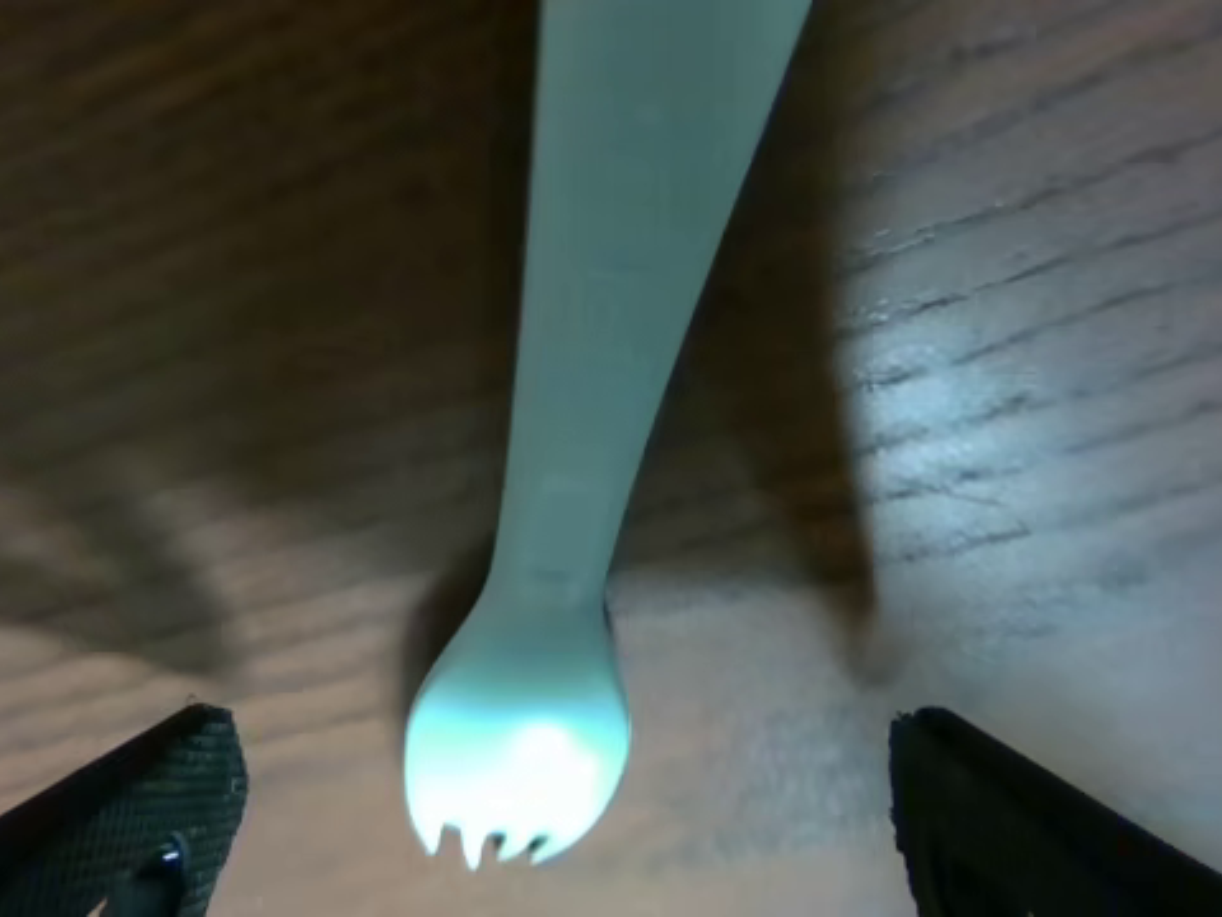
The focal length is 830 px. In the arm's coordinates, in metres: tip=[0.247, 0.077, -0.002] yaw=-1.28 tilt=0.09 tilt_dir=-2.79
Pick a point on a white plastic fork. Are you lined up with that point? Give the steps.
White plastic fork: at (663, 67)
Spot straight below the gripper: (545, 746)
Gap right in the image ≈ 0.009 m
Gap up in the image ≈ 0.071 m
Image right, in the arm's axes = (cos(yaw), sin(yaw)) = (cos(-1.28), sin(-1.28)) = (0.287, -0.958)
Image up, in the arm's axes = (-sin(yaw), cos(yaw)) = (0.958, 0.287)
Move = gap right · image right + gap up · image up = 0.009 · (0.287, -0.958) + 0.071 · (0.958, 0.287) = (0.071, 0.012) m
New position = tip + move = (0.247, 0.077) + (0.071, 0.012) = (0.318, 0.089) m
Length of the move = √(0.071² + 0.012²) = 0.072 m
Lined up (within 0.02 m)? 0.072 ≥ 0.02, so no
